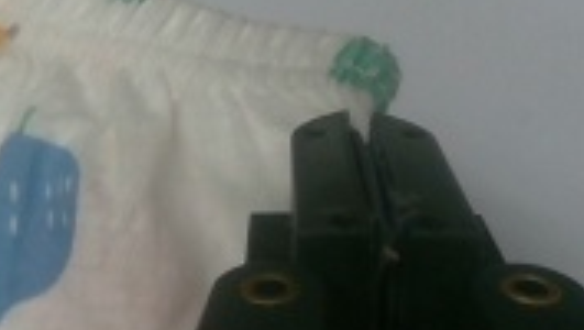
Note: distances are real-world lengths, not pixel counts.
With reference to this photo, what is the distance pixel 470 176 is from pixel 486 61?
40mm

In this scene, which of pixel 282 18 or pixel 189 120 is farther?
pixel 282 18

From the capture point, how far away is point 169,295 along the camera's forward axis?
14.0cm

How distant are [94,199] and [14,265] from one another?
20 mm

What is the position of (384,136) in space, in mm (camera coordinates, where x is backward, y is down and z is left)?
(-108, -4, -14)

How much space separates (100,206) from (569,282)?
0.326 feet

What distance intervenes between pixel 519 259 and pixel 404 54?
0.231 ft

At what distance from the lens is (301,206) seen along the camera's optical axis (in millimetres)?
85

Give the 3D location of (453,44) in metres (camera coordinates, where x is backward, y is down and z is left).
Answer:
(-0.217, -0.037, -0.049)

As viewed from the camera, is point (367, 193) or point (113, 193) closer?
point (367, 193)

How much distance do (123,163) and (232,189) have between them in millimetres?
25

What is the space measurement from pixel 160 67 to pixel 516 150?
0.327ft

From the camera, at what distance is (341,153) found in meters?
0.101

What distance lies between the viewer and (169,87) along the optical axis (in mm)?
163

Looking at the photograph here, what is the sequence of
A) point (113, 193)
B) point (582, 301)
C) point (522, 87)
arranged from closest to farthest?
1. point (582, 301)
2. point (113, 193)
3. point (522, 87)

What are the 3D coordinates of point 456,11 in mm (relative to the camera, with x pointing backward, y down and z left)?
(-224, -48, -52)

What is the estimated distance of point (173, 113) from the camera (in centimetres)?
16.1

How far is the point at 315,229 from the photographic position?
0.263ft

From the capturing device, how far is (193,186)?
152mm

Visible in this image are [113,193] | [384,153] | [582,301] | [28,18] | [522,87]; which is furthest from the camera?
[522,87]

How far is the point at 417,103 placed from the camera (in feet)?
0.680

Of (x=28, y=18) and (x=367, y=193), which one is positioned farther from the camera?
(x=28, y=18)

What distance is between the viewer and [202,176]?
153 mm
